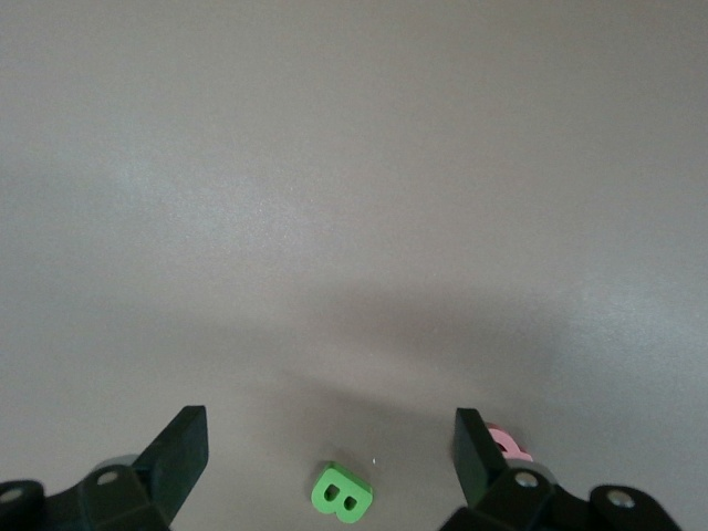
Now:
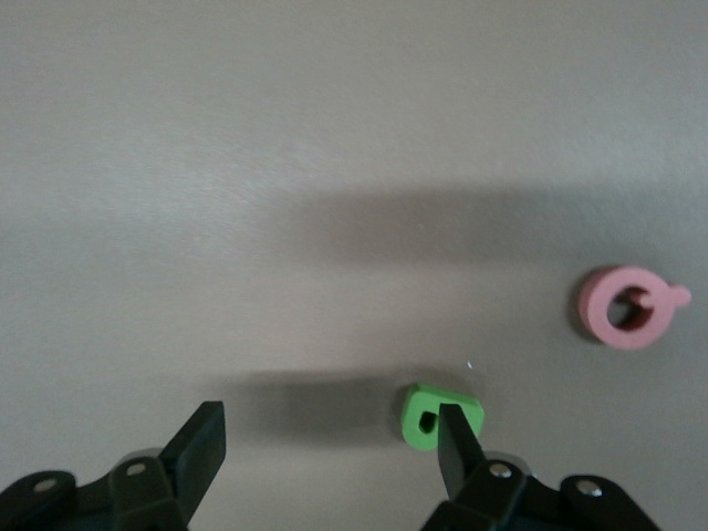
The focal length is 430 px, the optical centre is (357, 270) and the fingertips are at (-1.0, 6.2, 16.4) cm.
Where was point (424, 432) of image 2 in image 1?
[326, 499]
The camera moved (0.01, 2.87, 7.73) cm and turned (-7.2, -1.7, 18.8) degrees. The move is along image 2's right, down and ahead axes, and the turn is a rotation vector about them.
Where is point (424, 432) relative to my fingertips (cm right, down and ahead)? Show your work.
In image 1: (326, 499)
Lens distortion: small
With the camera's turn undone = (326, 499) rotated by (7.2, 1.7, -18.8) degrees = (403, 431)
Disparity in x = 403 - 424 = -21 px
Pixels from centre = 403 - 357 = 46 px
Depth = (focal length · move right - pixels from centre · move ahead) / disparity = (430 · 0.01 - 46 · 7.73) / (-21) = (4.3 - 355.58) / (-21) = -351.28 / (-21) = 16.7 cm
Right of the camera = (x - centre x) · depth / focal length = (424 - 357) · 16.7 / 430 = 2.6 cm
Down from the camera = (y - centre y) · depth / focal length = (432 - 270) · 16.7 / 430 = 6.3 cm
From the fingertips = (right, down, depth) - fingertips = (2.6, 6.3, 16.7) - (-1.0, 6.2, 16.4) = (3.6, 0.1, 0.3) cm
Between the fingers? maybe
